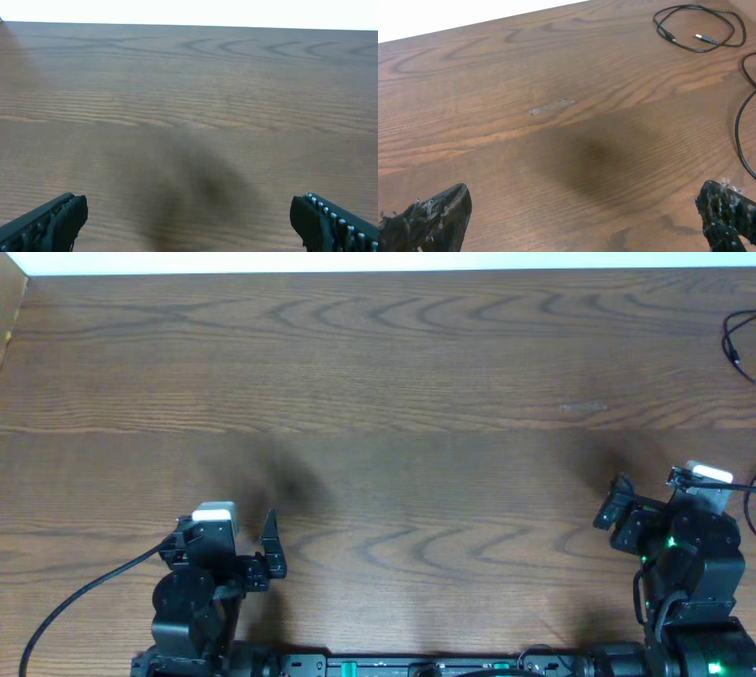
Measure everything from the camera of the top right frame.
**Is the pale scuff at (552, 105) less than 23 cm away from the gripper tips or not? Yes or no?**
no

